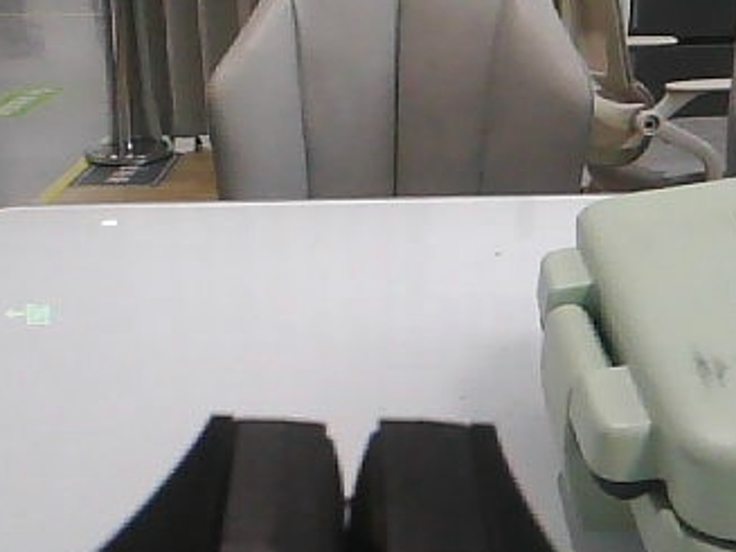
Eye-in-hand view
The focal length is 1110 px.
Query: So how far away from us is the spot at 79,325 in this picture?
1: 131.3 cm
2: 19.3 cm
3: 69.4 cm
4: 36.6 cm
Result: 3
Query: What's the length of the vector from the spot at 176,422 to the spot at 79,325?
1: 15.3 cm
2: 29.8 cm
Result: 1
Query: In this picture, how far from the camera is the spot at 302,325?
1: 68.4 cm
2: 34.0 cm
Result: 1
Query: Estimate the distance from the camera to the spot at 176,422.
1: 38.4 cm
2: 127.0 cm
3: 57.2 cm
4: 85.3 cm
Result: 3
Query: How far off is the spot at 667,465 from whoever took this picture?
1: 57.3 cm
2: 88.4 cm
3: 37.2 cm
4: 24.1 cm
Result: 3
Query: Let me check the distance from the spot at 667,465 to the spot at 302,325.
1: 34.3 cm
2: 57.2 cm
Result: 1
